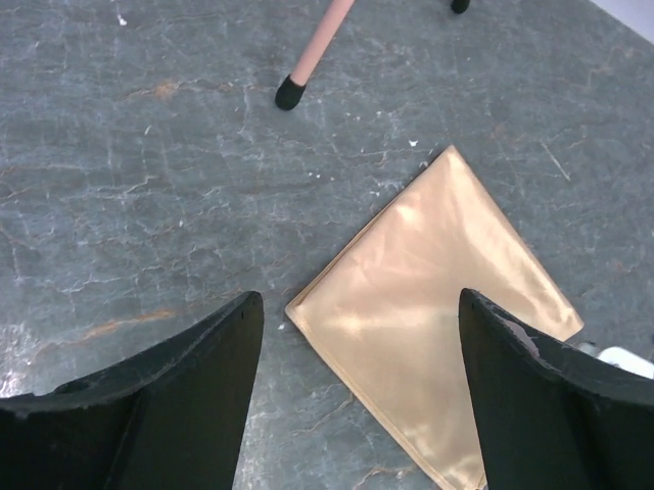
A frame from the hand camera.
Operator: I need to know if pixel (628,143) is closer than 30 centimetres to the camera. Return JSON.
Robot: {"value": false}
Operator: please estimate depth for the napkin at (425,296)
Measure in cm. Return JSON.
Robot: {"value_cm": 41.1}
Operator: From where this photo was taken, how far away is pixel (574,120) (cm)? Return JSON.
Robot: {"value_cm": 58.3}
